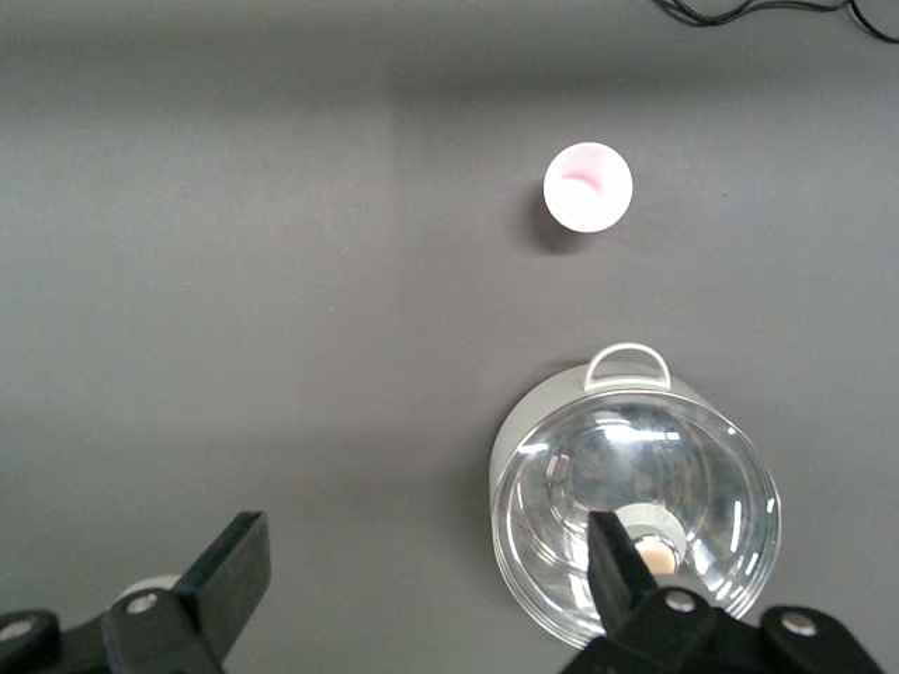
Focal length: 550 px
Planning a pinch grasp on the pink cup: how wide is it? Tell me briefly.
Around 79 millimetres, I'd say.
